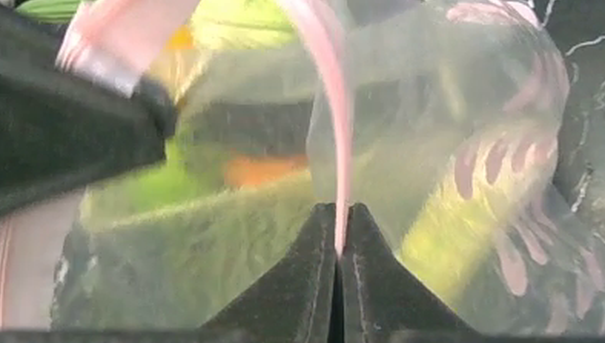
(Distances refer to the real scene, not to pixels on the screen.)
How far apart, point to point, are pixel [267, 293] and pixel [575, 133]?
40.7 cm
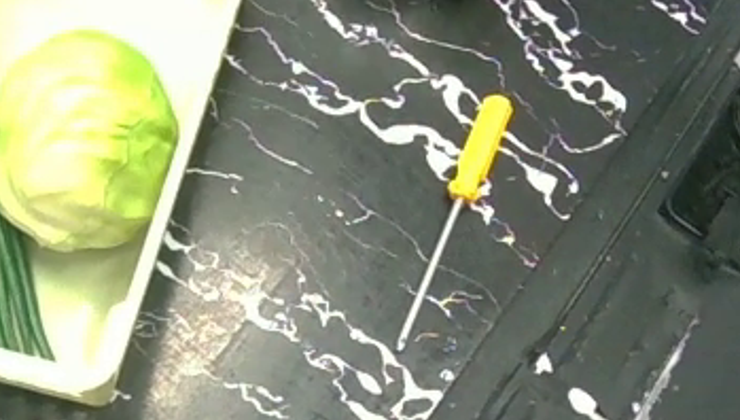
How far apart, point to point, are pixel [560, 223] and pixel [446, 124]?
8.8 cm
